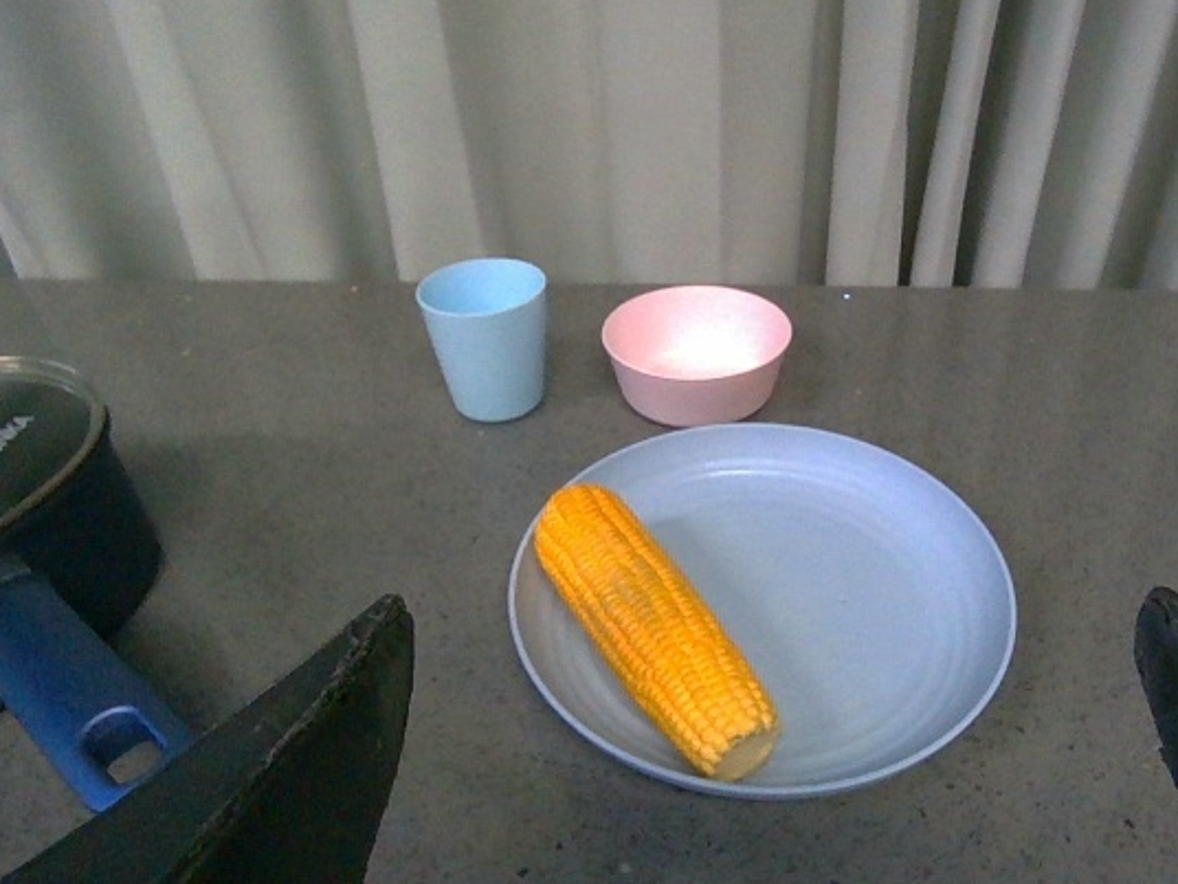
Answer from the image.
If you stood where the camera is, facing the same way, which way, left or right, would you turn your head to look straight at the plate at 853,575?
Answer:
Right.
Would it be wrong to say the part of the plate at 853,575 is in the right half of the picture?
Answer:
No.
